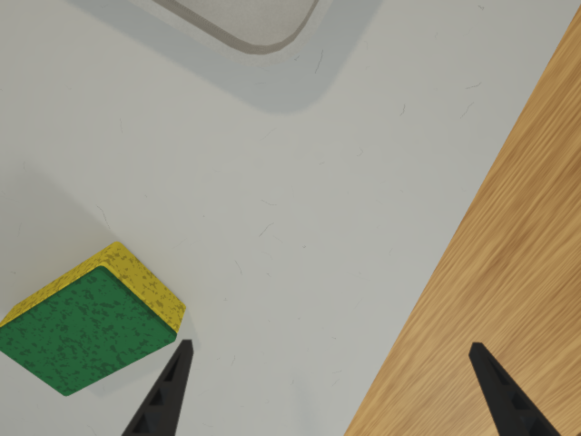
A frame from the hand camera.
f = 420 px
| depth at the sponge near [92, 322] | 10.0 inches |
| distance camera to point [222, 83] | 8.4 inches |
| range to point [93, 269] | 9.4 inches |
| dist point [133, 304] to the sponge near [92, 322] | 1.2 inches |
| lens-to-point [412, 255] distance | 10.4 inches |
